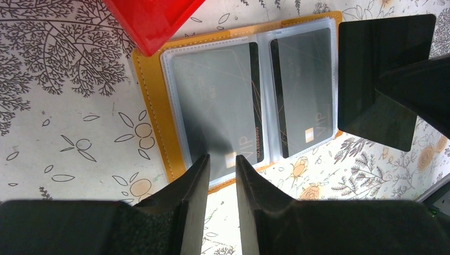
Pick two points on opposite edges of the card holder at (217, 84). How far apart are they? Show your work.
True size ≈ 9.9 cm
Opposite edges: (235, 29), (264, 167)
Size in the image = √((264 - 235)² + (167 - 29)²) = 141 px
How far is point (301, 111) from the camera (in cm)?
16.8
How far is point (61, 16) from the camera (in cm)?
10.4
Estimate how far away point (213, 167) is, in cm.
15.3
